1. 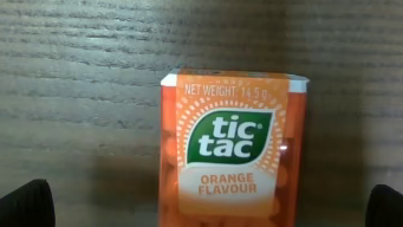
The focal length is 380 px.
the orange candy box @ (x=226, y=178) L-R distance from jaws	0.2 in to the right
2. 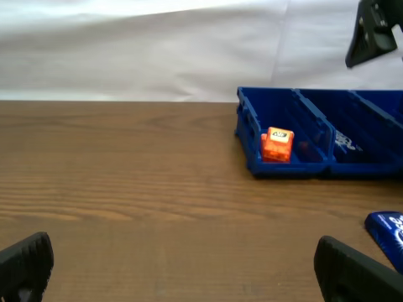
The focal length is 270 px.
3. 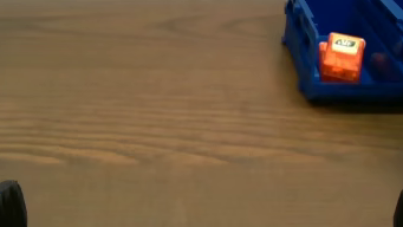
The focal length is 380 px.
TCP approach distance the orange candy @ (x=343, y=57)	11.4 in
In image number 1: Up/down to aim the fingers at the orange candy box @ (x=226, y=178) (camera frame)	Up
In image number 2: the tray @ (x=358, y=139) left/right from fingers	10.5 in to the right
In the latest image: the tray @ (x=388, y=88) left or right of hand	Right
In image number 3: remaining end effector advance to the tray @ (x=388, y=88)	10.1 in
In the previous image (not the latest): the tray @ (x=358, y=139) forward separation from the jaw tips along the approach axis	13.6 in
